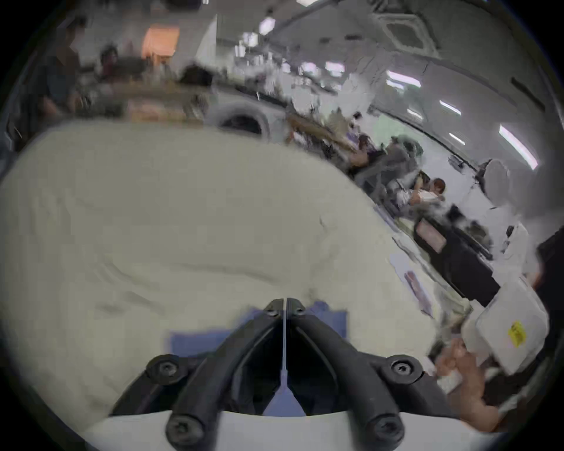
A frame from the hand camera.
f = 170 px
Prompt: How far does the surface at (219,190) lie from the point of view of this shot?
Response: around 37.1 cm

Prompt: More than 16 cm between the camera and the surface at (368,340)? Write 1 for yes and 0 for no.
Response: 1

Prompt: what depth is the surface at (305,275) at
Response: around 29.5 cm

